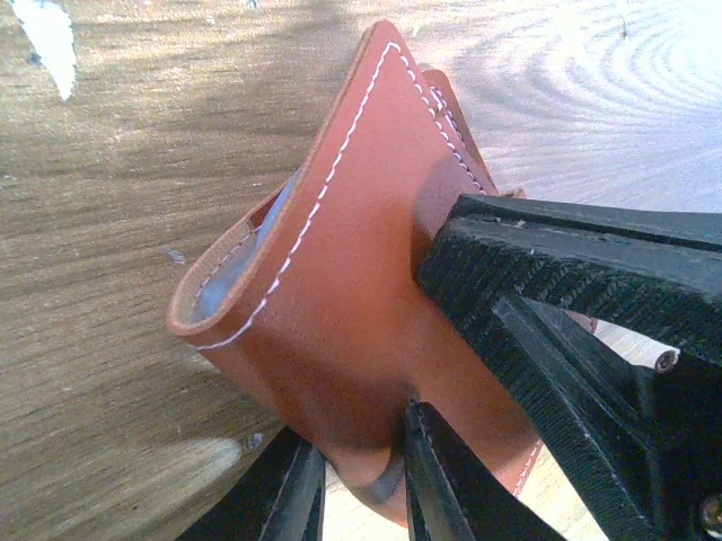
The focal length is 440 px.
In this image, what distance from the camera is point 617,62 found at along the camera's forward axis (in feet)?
0.496

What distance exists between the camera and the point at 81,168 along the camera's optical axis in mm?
67

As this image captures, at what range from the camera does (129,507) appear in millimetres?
77

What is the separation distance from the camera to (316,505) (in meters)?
0.084

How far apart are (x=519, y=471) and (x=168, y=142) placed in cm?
12.0

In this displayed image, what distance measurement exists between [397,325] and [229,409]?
37mm

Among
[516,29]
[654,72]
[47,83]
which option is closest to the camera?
[47,83]

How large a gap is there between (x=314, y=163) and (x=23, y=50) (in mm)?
43

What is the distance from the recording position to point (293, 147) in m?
0.086

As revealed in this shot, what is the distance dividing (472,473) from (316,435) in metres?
0.028

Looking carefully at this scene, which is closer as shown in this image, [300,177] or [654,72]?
[300,177]

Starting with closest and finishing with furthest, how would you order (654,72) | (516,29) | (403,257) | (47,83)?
(47,83)
(403,257)
(516,29)
(654,72)

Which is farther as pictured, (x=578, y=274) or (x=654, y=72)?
(x=654, y=72)

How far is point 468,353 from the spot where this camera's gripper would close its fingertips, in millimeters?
30

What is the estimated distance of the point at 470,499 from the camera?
57mm

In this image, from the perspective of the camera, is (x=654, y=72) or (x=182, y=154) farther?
(x=654, y=72)

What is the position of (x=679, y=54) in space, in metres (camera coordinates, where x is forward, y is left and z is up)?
(0.178, -0.130, 0.090)

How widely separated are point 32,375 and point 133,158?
0.121 ft

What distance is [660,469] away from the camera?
0.083 meters

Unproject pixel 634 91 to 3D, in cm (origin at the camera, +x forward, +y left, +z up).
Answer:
(16.1, -10.1, 6.7)

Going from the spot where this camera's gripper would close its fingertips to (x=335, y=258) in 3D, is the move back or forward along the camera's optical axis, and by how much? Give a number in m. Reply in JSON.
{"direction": "back", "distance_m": 0.021}

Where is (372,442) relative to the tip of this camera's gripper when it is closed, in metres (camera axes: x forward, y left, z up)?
(-0.009, -0.002, 0.002)

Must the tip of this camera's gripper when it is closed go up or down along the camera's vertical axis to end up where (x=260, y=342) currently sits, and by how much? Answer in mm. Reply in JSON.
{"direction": "up", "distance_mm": 24}

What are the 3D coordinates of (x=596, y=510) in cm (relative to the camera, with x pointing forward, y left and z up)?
(8.1, -4.4, -4.3)

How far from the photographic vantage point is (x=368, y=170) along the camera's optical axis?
0.077m

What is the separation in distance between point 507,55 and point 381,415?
0.324 ft

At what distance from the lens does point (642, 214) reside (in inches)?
2.95
